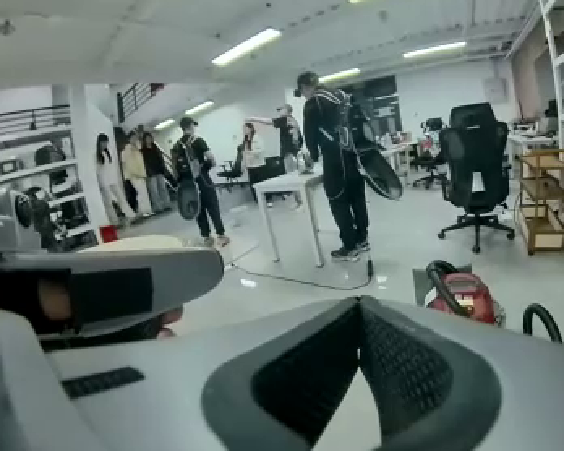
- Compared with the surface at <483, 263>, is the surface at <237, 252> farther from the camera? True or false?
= true
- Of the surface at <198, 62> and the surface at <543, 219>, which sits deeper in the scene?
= surface at <198, 62>
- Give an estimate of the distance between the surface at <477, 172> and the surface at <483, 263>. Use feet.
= 2.2
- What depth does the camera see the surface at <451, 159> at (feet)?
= 4.8
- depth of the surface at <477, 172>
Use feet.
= 4.4
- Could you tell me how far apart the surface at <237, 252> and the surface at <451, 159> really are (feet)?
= 7.6
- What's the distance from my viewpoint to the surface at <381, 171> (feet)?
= 5.6
